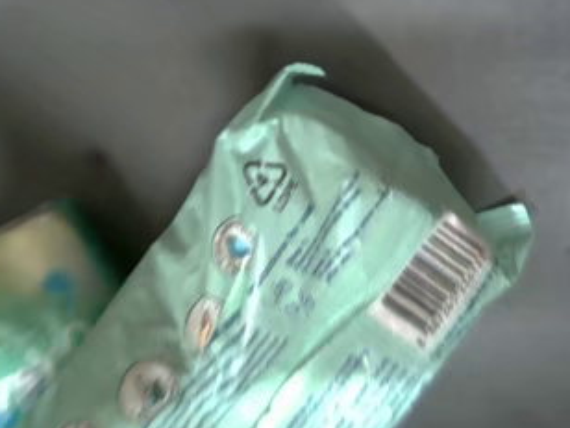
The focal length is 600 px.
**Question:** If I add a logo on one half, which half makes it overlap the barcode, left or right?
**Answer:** right

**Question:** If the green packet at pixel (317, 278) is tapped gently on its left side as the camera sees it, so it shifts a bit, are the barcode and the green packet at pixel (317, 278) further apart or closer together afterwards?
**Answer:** closer together

